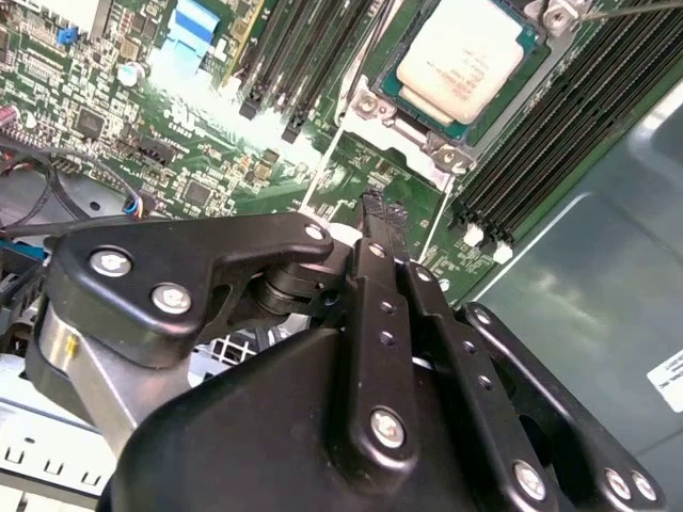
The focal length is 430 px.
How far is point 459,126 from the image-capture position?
0.194 metres

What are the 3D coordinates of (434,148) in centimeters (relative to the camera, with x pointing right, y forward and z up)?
(4.6, 20.3, 5.0)

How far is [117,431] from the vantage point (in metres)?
0.065

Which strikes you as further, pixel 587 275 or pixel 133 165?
pixel 133 165

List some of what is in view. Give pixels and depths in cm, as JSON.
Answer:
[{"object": "cpu cover", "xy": [408, 130], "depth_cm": 19.5}]

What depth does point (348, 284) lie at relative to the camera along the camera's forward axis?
107 millimetres

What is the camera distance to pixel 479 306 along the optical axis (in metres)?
0.127

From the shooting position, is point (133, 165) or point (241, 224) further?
point (133, 165)

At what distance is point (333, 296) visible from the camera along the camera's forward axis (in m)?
0.117

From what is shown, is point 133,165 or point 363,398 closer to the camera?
point 363,398

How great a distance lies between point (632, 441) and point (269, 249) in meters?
0.138

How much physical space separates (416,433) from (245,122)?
0.173 metres

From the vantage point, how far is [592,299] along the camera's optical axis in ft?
0.590

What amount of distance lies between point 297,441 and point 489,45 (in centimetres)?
17.4

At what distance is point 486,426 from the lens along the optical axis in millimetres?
72

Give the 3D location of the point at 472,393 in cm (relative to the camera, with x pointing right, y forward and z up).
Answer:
(2.5, 7.9, -2.6)

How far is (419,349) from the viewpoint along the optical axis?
103 millimetres

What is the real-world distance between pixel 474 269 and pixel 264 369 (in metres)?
0.198
